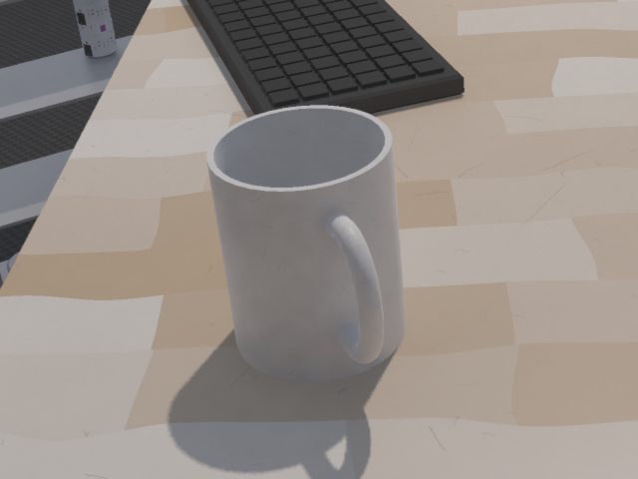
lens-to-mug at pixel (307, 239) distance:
0.50 meters
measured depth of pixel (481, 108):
0.76 meters
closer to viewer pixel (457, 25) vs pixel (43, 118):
pixel (457, 25)
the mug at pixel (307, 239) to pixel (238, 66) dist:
0.34 meters
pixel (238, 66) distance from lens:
0.82 meters
